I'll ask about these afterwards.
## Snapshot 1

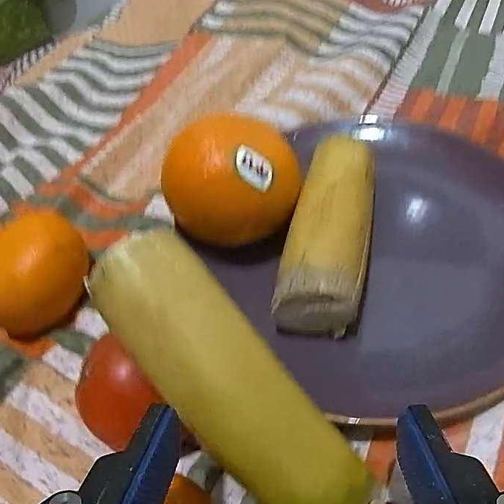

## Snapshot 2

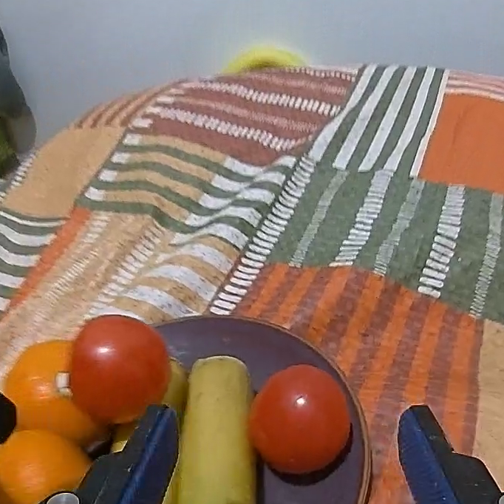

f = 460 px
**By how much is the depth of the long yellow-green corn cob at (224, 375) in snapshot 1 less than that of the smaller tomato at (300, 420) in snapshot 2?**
6.5 cm

